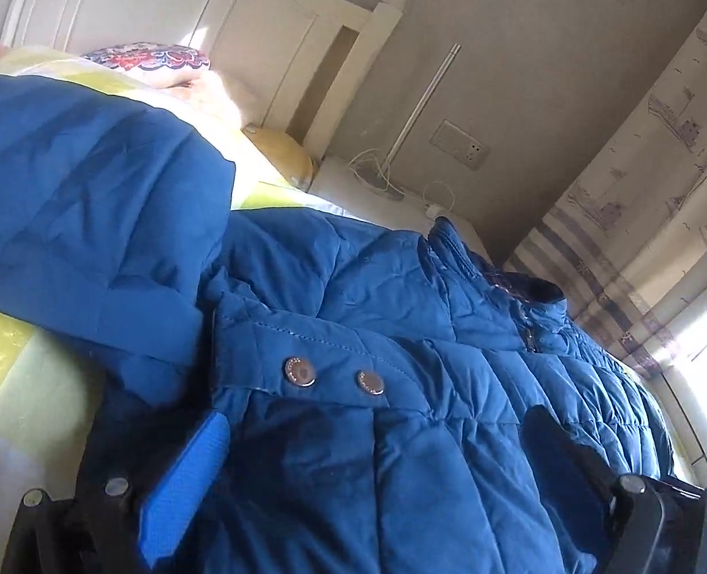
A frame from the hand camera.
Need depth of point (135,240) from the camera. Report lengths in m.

About 0.124 m.

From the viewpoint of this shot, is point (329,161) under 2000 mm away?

Yes.

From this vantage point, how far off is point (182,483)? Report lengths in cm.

About 7.0 cm.

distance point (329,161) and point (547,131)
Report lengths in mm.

About 663 mm.

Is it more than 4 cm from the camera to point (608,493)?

Yes.

